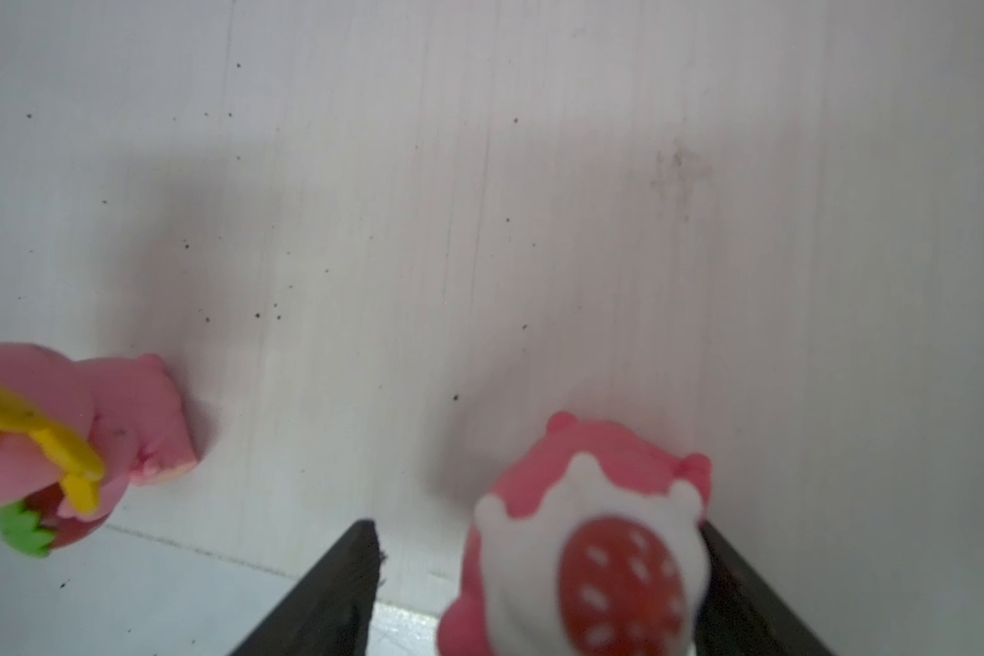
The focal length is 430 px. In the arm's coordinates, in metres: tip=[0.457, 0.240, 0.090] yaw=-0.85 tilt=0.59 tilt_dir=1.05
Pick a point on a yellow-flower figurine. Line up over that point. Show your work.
Yellow-flower figurine: pixel (26, 447)
Going straight down, the gripper lands at: (530, 548)
Gap right in the picture ~ -0.096 m
Gap up in the picture ~ 0.021 m
Picture right, in the arm's axes = (cos(yaw), sin(yaw)) = (cos(-0.85), sin(-0.85)) = (0.660, -0.751)
Picture up, in the arm's axes = (-sin(yaw), cos(yaw)) = (0.751, 0.660)
Move = gap right * picture right + gap up * picture up = -0.096 * (0.660, -0.751) + 0.021 * (0.751, 0.660) = (-0.048, 0.086) m
New position = tip + move = (0.457, 0.240) + (-0.048, 0.086) = (0.409, 0.326) m
Distance to move = sqrt((-0.048)**2 + 0.086**2) = 0.098 m
Already lined up (within 0.02 m)? 0.098 >= 0.02, so no
